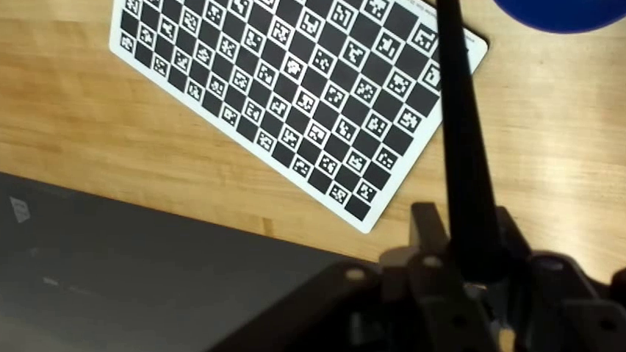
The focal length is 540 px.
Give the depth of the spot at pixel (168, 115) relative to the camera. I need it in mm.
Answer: 544
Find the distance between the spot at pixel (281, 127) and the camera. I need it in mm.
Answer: 468
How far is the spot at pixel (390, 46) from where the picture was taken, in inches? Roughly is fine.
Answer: 15
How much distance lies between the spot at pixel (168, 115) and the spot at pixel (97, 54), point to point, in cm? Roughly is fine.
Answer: 9
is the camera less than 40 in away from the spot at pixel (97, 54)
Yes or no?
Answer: Yes.
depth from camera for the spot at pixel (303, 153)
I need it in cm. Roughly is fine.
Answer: 47
